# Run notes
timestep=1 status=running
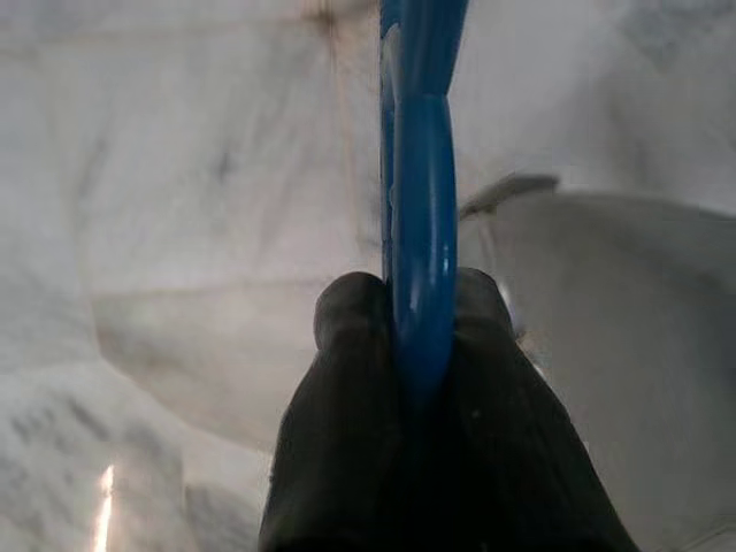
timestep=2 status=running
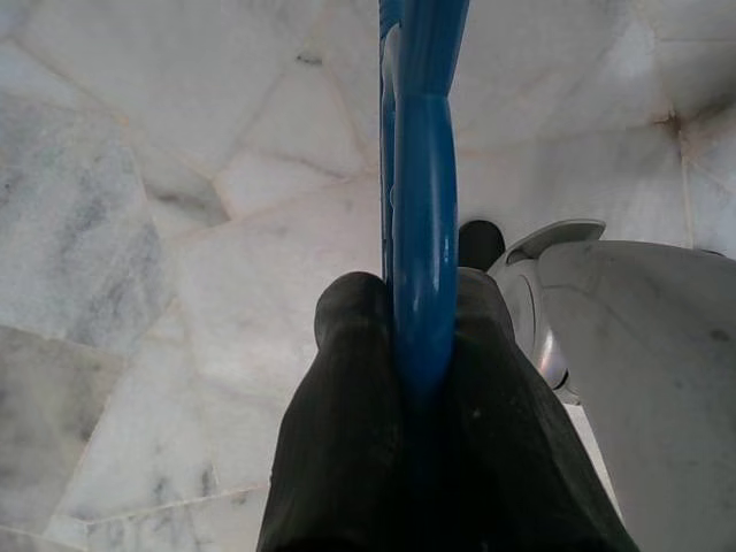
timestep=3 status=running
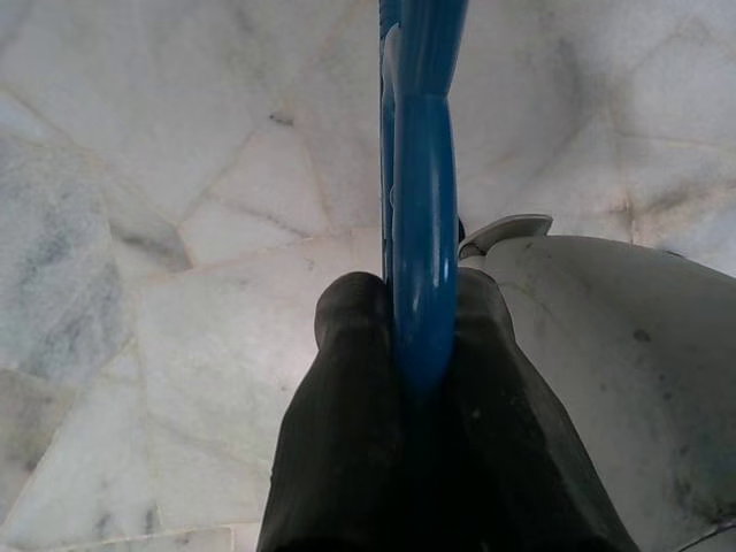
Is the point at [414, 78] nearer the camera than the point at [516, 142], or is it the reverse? the point at [414, 78]
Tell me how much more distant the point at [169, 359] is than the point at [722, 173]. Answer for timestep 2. approximately 4.0 inches
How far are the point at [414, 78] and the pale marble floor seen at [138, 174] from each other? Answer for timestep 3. approximately 25.4 inches
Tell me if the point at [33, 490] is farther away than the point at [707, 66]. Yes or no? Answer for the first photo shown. yes
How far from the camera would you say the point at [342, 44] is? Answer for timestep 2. approximately 22.1 inches
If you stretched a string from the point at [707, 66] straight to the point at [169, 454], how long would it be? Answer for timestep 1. approximately 32.2 inches
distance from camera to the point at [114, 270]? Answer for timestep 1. approximately 22.8 inches
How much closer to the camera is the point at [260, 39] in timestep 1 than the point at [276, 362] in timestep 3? 5.0 inches
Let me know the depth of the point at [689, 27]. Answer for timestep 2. approximately 21.2 inches
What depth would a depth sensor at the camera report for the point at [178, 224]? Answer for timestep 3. approximately 24.6 inches
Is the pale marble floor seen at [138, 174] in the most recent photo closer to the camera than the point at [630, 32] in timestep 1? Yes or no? no
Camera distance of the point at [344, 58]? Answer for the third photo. approximately 22.1 inches
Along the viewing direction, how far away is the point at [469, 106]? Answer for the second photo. approximately 22.1 inches
